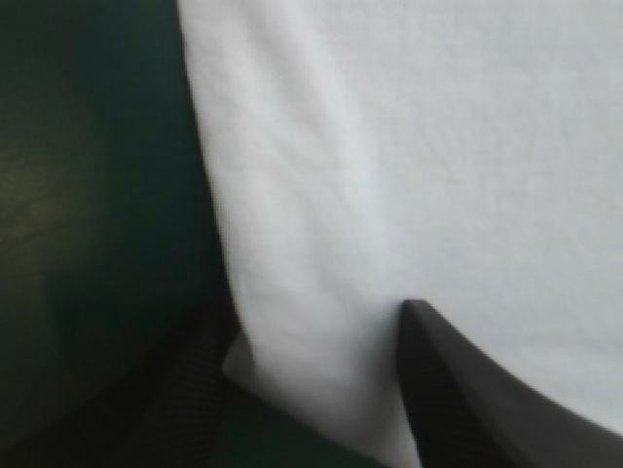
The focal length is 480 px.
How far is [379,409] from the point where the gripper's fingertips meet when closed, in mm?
25

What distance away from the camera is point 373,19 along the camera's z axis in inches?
4.13

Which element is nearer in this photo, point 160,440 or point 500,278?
point 160,440

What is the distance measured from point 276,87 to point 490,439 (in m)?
0.08

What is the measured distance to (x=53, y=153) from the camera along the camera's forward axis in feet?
0.33

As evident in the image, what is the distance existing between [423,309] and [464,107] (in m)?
0.05

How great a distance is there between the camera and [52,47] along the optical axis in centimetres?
9.7

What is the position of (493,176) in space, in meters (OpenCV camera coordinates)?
(0.045, -0.008, 0.117)

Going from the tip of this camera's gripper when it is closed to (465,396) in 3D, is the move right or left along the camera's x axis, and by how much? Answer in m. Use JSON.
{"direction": "right", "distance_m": 0.023}

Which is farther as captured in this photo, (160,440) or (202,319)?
(202,319)

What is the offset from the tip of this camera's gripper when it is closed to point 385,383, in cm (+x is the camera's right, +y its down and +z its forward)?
(1.8, 1.2, 0.2)

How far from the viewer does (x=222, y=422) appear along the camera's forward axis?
4.81 inches

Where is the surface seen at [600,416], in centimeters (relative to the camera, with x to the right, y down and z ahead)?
(8.4, 6.0, 14.0)

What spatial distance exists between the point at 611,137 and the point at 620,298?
44 millimetres

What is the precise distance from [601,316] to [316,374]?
7.9 cm

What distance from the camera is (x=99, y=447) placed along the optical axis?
6.3cm

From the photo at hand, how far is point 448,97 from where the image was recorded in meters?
0.11

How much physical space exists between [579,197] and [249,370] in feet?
0.30

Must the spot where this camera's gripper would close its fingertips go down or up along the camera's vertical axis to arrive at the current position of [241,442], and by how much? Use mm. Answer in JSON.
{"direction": "down", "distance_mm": 28}

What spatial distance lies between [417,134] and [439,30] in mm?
23

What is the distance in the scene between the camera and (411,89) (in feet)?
0.36

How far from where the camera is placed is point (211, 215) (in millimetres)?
110

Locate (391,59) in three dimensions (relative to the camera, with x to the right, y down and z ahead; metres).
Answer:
(0.019, -0.033, 0.107)

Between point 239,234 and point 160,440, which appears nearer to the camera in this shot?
point 160,440

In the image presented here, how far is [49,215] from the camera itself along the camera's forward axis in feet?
0.34
